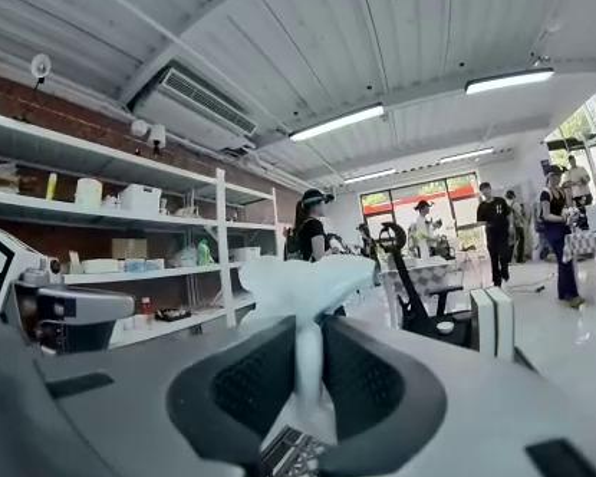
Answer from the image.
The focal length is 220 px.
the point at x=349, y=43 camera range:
155.5 cm
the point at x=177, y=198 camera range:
237.7 cm
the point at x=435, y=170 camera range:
471.7 cm
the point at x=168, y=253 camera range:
228.5 cm
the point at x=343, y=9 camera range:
118.3 cm
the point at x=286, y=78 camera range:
200.5 cm
